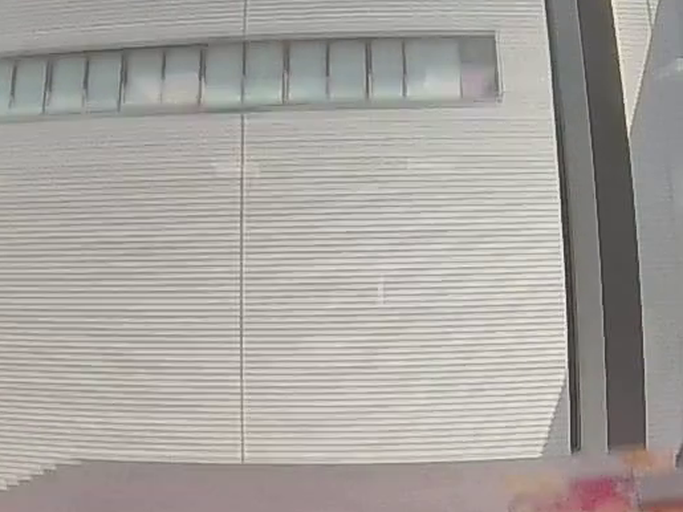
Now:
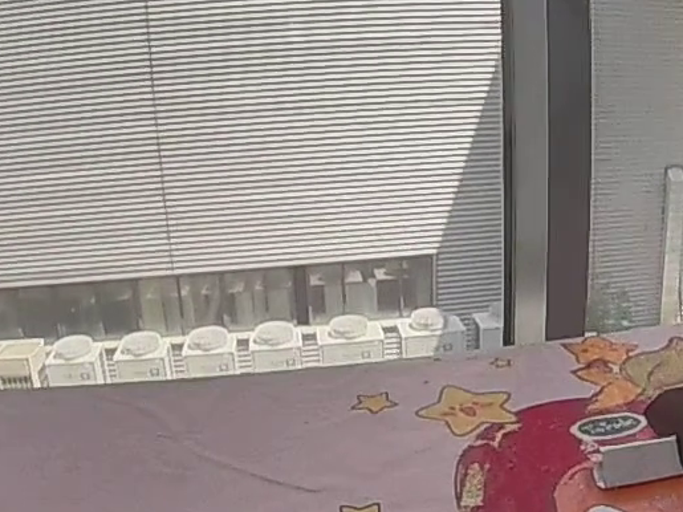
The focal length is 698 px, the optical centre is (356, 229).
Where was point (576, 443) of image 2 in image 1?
[615, 490]
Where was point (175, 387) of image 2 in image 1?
[276, 463]
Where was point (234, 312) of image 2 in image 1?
hidden
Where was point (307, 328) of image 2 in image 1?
hidden
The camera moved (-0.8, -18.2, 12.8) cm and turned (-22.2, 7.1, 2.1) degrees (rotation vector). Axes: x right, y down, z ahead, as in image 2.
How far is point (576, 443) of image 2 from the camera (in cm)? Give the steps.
Same point in image 1: (615, 490)
Lens distortion: too large to triangulate
Depth ≈ 51.1 cm
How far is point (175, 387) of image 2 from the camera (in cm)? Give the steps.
Same point in image 1: (276, 463)
Lens distortion: too large to triangulate
Depth ≈ 62.7 cm
